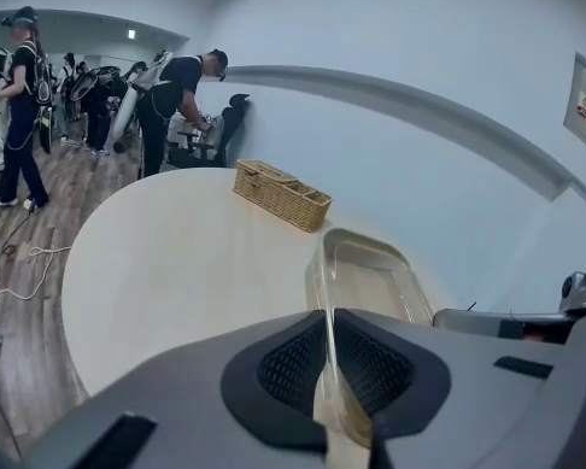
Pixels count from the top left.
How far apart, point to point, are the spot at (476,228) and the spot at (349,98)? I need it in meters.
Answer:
1.193 m.
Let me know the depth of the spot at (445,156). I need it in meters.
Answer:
0.758 m.
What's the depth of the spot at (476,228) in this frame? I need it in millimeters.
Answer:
723 mm.
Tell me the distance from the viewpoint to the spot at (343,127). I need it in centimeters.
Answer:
111.6 cm.
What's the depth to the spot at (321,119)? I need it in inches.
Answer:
47.4 in.
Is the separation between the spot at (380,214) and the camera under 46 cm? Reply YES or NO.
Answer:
NO.
